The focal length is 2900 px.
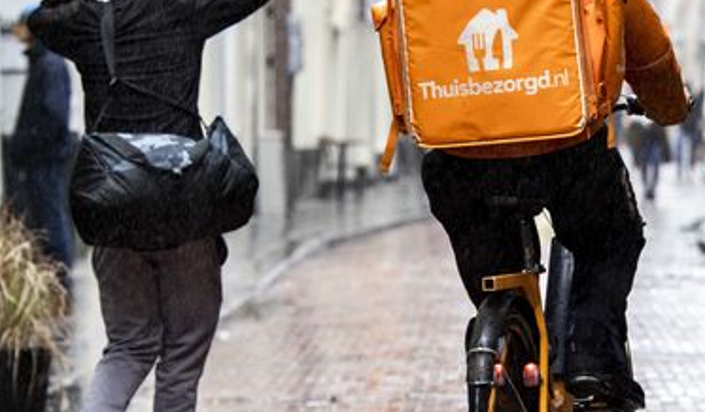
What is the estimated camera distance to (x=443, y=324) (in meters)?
19.2

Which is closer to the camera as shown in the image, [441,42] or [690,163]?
[441,42]

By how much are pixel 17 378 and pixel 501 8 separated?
4925 mm

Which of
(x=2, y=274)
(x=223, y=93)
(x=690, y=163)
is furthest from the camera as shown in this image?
(x=690, y=163)

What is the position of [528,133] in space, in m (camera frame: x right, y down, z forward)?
(0.46, -0.19, 7.54)

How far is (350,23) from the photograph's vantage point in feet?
173

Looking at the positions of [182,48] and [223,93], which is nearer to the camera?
[182,48]

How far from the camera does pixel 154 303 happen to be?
9.58 meters

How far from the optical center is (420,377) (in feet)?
50.2

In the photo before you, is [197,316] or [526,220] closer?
[526,220]

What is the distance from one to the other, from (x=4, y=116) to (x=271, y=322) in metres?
8.82

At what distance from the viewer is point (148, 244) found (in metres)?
9.27

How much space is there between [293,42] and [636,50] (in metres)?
34.8

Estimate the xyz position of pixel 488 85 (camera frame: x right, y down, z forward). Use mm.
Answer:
(354, -313, 7572)

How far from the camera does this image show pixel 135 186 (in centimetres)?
916

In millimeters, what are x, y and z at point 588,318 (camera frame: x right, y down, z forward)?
(653, 311, 8044)

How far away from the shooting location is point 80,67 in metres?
9.51

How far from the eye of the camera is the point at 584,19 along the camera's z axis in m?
7.55

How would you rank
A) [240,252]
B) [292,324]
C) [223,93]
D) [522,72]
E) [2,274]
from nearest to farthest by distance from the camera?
[522,72]
[2,274]
[292,324]
[240,252]
[223,93]

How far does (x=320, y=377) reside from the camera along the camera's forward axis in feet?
50.7

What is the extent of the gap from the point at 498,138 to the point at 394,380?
7.60 metres

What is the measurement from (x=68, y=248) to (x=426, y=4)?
12827 millimetres

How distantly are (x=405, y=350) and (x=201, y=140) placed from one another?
782 centimetres
